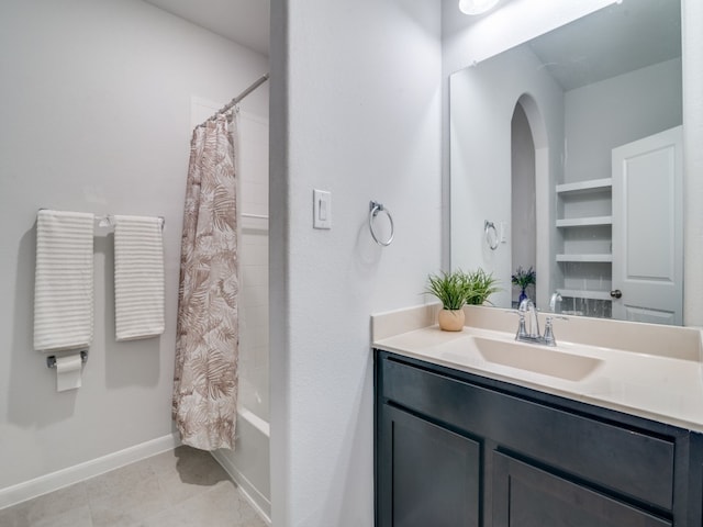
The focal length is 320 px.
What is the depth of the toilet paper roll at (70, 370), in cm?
162.1
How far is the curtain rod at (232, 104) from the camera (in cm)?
172.6
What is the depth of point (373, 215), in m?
1.251
